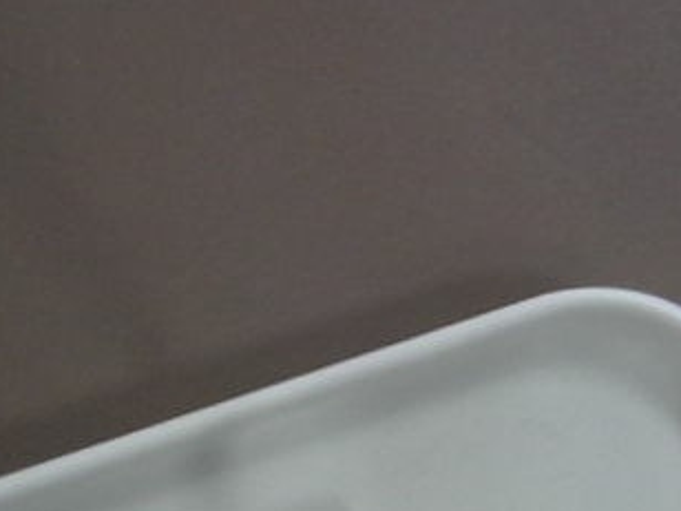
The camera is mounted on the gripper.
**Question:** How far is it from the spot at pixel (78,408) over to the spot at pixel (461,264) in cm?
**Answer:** 6.9 centimeters

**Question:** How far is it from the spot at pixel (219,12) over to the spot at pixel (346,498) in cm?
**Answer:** 8.4 centimeters

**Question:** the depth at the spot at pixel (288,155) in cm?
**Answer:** 17.6 centimeters

